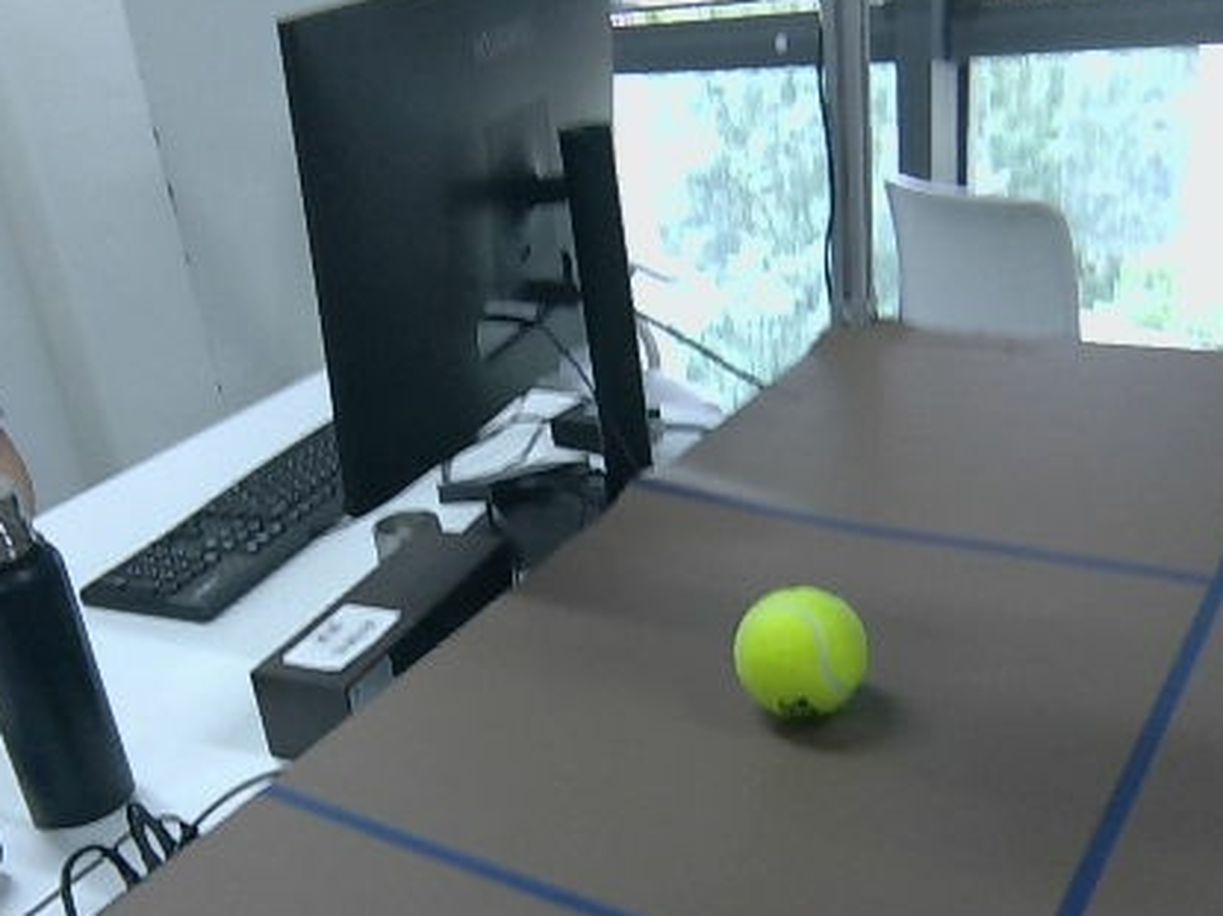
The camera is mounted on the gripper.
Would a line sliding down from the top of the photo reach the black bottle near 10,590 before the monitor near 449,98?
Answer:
no
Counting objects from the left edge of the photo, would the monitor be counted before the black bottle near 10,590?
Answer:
no
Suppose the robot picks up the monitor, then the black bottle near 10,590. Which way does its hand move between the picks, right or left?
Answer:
left
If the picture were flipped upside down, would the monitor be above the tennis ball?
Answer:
no
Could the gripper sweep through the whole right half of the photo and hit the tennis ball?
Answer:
yes
